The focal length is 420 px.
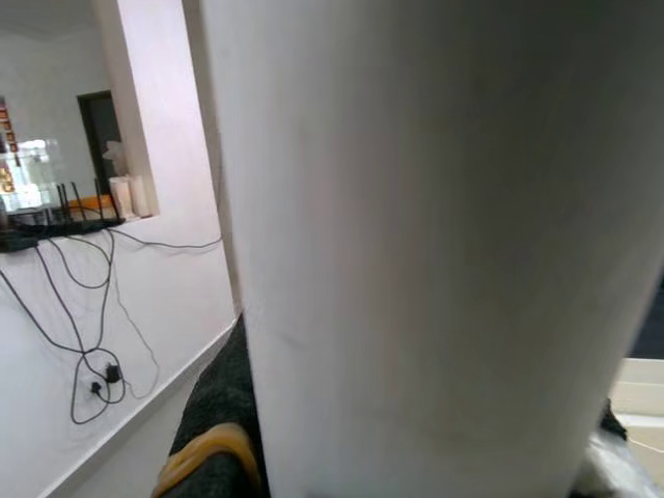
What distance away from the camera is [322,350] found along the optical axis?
2.37 inches

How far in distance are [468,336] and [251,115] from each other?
0.041m

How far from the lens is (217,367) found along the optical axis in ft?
0.250

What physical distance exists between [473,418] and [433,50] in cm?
4.8

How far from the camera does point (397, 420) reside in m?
0.061

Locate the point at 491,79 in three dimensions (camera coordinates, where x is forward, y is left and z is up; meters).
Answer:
(0.045, -0.017, 0.018)

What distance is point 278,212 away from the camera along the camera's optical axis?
57 mm

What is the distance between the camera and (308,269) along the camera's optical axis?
0.189ft

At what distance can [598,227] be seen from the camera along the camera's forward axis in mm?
49

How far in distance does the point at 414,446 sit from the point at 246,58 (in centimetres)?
6.0

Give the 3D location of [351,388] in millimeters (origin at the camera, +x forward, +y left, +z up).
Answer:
(61, -2, -21)

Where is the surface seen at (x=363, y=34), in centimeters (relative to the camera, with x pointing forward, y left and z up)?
(4.6, -0.3, 2.4)

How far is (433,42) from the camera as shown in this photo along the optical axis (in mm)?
45

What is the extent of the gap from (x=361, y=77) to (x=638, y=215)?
3.7 centimetres

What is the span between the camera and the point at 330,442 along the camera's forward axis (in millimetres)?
65

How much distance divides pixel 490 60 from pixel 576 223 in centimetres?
2.1

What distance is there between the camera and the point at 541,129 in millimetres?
46
